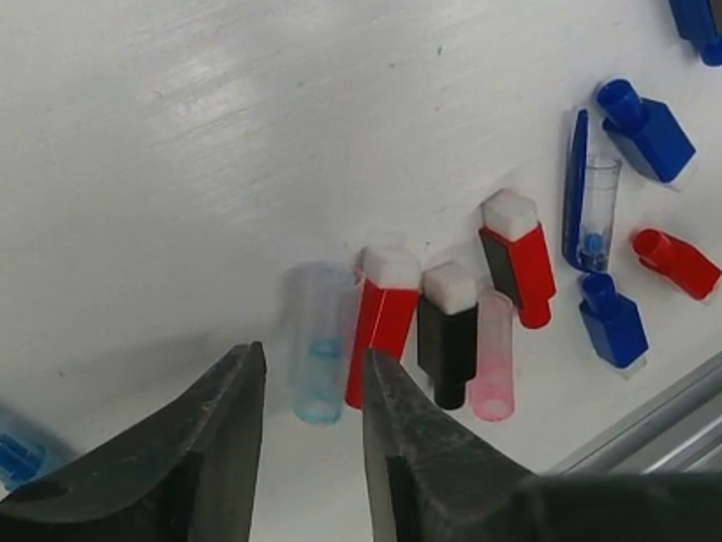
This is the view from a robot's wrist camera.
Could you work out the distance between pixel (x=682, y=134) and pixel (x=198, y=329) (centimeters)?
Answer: 13.4 centimeters.
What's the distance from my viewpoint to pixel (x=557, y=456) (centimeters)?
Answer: 24.2 centimeters.
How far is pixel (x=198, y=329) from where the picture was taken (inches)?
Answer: 6.0 inches.
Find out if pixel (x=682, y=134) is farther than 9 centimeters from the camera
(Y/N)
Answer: Y.
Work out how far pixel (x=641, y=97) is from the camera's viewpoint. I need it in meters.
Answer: 0.181 meters.
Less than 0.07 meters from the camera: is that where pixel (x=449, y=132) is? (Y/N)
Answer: N.
